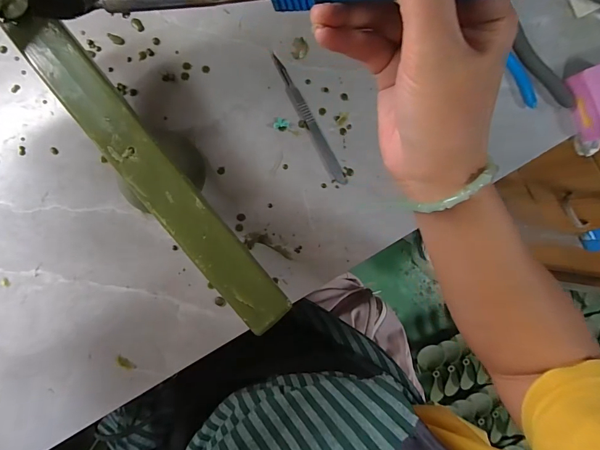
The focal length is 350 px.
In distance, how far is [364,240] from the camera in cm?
35.7

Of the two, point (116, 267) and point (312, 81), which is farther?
point (312, 81)

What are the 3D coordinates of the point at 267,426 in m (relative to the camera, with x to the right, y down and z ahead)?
(-0.030, 0.181, 0.314)

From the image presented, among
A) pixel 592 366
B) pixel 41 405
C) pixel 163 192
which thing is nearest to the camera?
pixel 163 192

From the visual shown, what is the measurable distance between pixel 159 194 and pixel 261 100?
16.1 cm

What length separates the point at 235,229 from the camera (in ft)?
1.096

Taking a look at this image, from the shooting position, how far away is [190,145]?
0.328 meters

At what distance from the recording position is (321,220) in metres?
0.351

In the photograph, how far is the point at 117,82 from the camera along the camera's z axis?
32.0cm

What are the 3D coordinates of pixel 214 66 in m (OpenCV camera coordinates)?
(-0.085, -0.155, 0.338)

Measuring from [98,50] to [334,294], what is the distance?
1.285 ft

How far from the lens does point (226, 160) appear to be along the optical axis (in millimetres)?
336

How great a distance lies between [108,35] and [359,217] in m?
0.296

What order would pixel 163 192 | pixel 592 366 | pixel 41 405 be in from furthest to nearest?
pixel 41 405 > pixel 592 366 > pixel 163 192

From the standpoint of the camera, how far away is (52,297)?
0.998ft

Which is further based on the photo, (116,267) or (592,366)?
(116,267)

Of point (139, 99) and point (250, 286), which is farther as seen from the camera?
point (139, 99)

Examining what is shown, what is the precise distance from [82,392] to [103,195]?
0.592 ft

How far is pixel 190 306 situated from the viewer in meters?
0.322

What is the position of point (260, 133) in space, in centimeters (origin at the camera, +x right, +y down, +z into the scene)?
(-4.0, -9.0, 34.3)

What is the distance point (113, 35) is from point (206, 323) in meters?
0.285

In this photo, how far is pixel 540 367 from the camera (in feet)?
0.898
